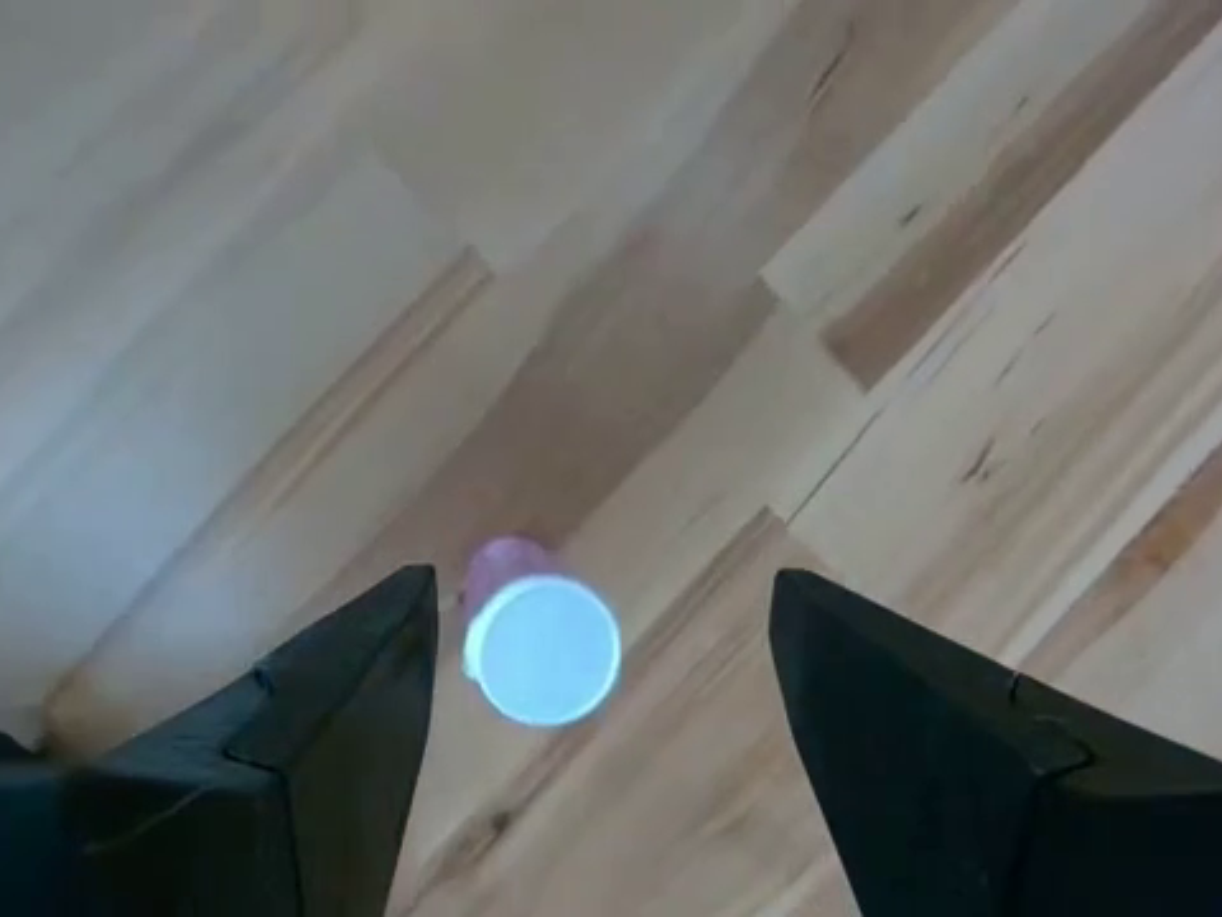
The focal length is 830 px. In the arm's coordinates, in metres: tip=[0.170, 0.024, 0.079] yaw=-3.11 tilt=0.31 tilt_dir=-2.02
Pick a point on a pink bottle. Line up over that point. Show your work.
Pink bottle: pixel (540, 645)
Spot straight below the gripper: (525, 511)
Error right in the picture ≈ -0.004 m
Error up in the picture ≈ -0.020 m
Picture right, in the arm's axes = (cos(yaw), sin(yaw)) = (cos(-3.11), sin(-3.11)) = (-1.000, -0.032)
Picture up, in the arm's axes = (-sin(yaw), cos(yaw)) = (0.032, -1.000)
Move = error right × picture right + error up × picture up = -0.004 × (-1.000, -0.032) + (-0.020) × (0.032, -1.000) = (0.003, 0.020) m
New position = tip + move = (0.170, 0.024) + (0.003, 0.020) = (0.173, 0.044) m
Length of the move = √(0.003² + 0.020²) = 0.02022 m
Lined up before the move (within 0.02 m)? 0.02022 ≥ 0.02, so no
